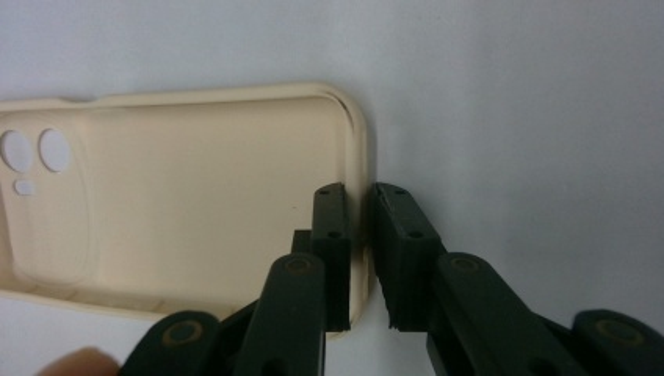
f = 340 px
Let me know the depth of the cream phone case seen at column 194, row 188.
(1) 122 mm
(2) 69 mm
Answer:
(1)
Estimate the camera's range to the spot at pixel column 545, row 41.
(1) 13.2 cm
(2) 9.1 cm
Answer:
(2)
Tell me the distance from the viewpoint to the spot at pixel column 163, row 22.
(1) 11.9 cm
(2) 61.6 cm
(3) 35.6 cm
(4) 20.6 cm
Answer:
(1)
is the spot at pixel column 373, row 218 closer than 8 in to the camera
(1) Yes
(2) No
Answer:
(1)
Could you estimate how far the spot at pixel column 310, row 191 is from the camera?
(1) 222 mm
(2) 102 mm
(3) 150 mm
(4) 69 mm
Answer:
(2)
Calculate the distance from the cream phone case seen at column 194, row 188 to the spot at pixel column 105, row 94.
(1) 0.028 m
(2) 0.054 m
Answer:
(2)
